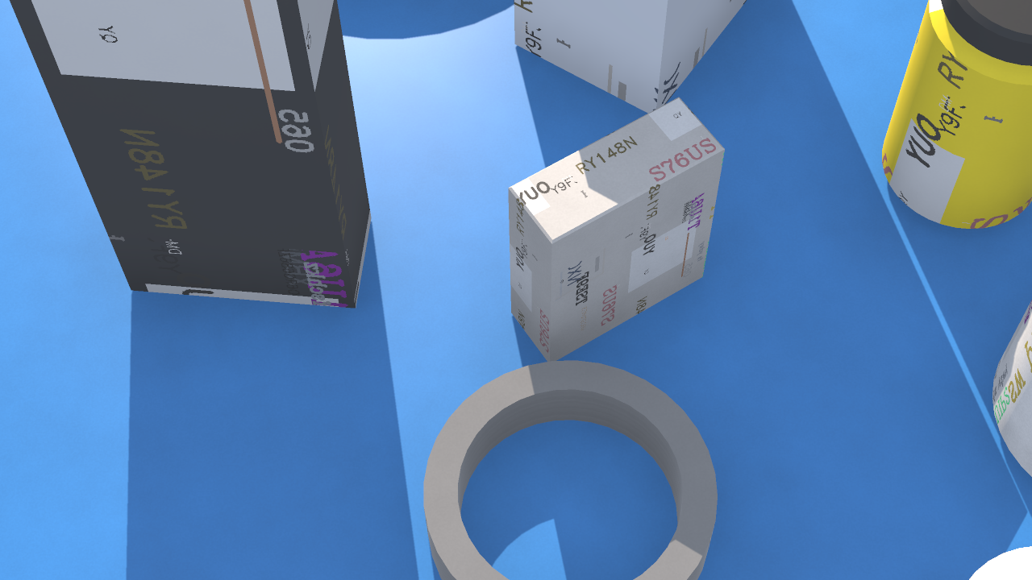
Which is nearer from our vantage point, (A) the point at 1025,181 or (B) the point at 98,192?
(B) the point at 98,192

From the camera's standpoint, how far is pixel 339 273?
58.4 centimetres

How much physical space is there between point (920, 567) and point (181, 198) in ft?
0.93

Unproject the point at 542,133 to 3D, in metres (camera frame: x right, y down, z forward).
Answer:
(0.011, -0.063, 0.647)

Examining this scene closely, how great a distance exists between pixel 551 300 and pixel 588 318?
32 millimetres

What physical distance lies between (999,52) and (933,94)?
0.125ft

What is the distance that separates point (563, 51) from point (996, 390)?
0.22 m

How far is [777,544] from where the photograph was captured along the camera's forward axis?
1.822 feet

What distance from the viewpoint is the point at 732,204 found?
0.63 m

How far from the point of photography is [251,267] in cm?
58.6

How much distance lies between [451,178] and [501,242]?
3.6cm

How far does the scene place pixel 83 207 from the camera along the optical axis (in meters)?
0.63

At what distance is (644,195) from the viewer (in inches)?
20.94

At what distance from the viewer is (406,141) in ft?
2.12

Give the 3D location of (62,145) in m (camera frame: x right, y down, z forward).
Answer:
(-0.183, -0.058, 0.646)

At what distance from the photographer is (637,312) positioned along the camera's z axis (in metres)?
0.60

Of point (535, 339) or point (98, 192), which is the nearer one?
point (98, 192)

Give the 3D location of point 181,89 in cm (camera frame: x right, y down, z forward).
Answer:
(-10.4, -6.2, 49.7)

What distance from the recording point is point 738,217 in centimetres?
62.5

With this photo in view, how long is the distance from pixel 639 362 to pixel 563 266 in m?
0.07
